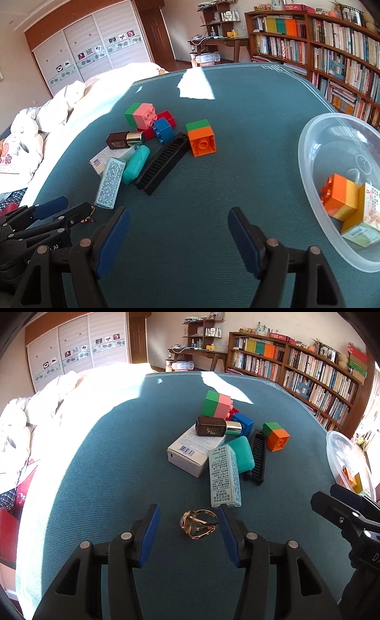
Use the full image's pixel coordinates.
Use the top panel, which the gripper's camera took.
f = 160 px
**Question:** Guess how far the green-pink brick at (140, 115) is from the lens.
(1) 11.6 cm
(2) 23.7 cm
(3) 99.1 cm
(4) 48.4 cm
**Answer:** (2)

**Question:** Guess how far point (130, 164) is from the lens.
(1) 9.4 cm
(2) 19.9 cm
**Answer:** (2)

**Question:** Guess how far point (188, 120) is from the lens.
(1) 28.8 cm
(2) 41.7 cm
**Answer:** (1)

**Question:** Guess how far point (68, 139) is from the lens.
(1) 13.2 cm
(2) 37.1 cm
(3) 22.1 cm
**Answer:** (2)

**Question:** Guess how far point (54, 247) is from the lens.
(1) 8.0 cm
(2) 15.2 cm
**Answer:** (1)

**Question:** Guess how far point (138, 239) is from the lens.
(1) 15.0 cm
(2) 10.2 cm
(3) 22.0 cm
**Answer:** (1)

